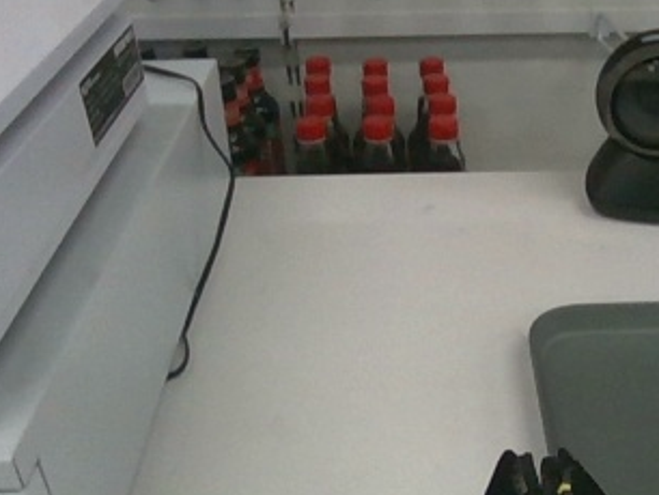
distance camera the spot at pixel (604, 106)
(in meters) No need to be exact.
around 0.63m
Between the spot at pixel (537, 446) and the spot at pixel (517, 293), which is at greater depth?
the spot at pixel (517, 293)
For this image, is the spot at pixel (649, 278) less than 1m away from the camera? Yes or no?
yes
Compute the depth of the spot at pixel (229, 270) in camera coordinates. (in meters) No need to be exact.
around 0.62m
